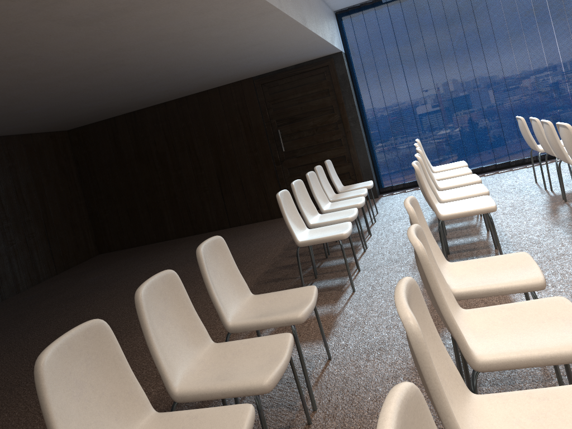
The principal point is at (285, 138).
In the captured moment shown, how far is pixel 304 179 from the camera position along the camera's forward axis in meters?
8.28

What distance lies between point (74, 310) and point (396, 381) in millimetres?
4392

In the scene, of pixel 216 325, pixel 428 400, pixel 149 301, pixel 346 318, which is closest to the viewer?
pixel 149 301

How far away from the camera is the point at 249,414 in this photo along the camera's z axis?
5.56ft

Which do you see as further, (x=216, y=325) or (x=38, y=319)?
(x=38, y=319)

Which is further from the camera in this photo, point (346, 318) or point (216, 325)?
point (216, 325)

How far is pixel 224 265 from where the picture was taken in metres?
2.91

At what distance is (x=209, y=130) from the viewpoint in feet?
28.3

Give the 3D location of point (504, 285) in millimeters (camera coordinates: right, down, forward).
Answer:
(995, 667, 2232)

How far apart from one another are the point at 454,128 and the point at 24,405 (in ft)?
21.7

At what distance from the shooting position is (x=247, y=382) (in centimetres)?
192

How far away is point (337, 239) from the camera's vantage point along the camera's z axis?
4016 mm

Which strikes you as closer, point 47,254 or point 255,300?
point 255,300

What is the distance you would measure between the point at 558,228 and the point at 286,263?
2.67m

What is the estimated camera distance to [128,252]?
8.82m

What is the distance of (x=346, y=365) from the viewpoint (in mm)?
2829

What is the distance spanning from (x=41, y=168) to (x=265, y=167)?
3904 mm

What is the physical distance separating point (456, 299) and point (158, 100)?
694 cm

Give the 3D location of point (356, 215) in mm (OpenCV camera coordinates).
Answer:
(682, 744, 4765)

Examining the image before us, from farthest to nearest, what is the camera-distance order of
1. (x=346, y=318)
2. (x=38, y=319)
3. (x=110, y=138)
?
(x=110, y=138) > (x=38, y=319) > (x=346, y=318)

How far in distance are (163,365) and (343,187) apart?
4.91 meters

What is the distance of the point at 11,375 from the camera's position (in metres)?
4.02

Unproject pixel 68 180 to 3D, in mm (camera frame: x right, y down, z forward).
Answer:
(-4040, 776, 9090)
